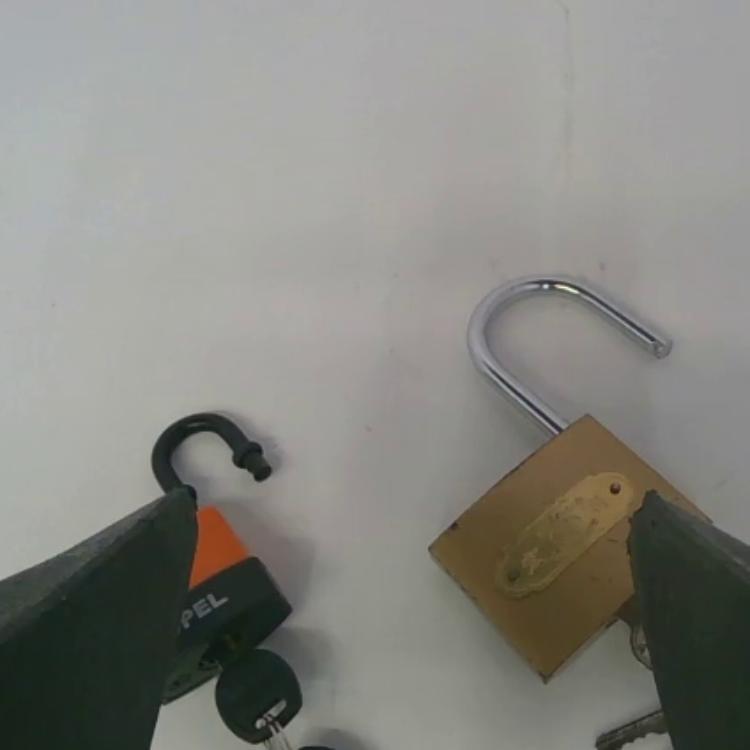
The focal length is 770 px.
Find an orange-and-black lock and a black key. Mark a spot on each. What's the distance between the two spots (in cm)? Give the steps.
Orange-and-black lock: pixel (234, 611), depth ≈ 21.3 cm
Black key: pixel (260, 697), depth ≈ 20.7 cm
Offset across the image ≈ 2.4 cm
Depth offset = 21.3 - 20.7 = 0.6 cm
Straight-line distance = sqrt(offset across the image^2 + depth offset^2) = sqrt(2.4^2 + 0.6^2) = 2.5 cm
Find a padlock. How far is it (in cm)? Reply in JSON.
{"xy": [531, 549], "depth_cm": 22.0}
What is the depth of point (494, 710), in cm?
21.4
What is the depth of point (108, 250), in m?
0.324
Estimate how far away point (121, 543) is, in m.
0.112
